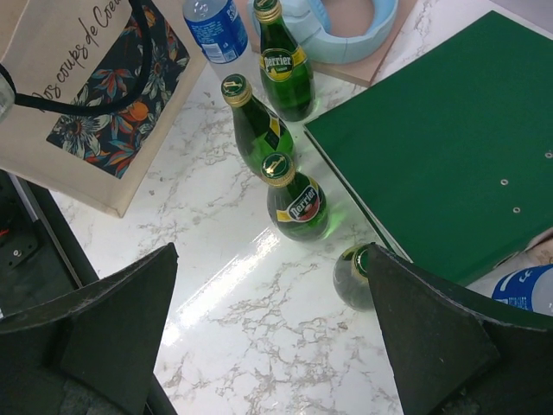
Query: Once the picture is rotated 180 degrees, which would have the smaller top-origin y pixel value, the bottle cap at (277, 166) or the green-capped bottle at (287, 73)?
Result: the bottle cap
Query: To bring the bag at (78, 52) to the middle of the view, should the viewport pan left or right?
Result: left
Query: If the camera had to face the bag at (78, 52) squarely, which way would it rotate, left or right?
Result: left
